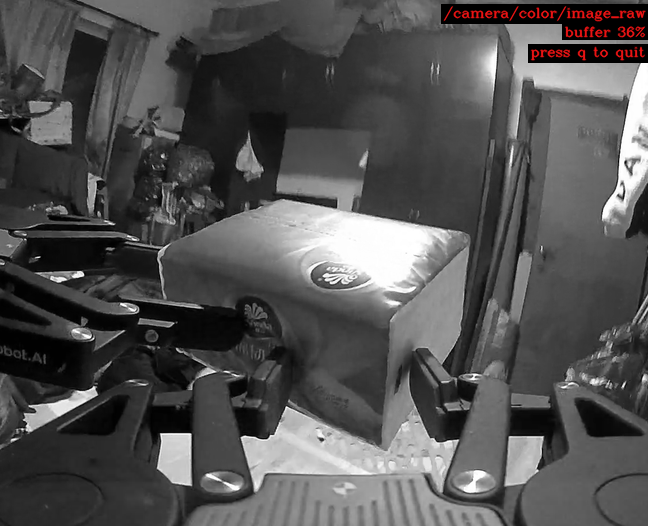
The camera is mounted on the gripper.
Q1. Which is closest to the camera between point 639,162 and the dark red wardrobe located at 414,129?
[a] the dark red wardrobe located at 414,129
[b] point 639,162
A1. b

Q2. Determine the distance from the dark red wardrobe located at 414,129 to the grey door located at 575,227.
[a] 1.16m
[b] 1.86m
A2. a

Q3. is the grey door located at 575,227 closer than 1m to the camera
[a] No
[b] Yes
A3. a

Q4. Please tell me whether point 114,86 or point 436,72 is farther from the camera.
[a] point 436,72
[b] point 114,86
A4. b

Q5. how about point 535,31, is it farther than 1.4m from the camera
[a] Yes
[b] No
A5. a

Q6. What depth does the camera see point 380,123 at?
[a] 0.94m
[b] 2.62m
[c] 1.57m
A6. b

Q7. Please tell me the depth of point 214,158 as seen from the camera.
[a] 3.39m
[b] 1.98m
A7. a

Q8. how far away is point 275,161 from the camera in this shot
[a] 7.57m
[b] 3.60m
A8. b

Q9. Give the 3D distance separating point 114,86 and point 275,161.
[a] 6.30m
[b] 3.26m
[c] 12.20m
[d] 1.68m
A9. d

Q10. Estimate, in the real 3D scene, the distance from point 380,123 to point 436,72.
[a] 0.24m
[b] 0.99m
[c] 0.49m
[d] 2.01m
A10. c

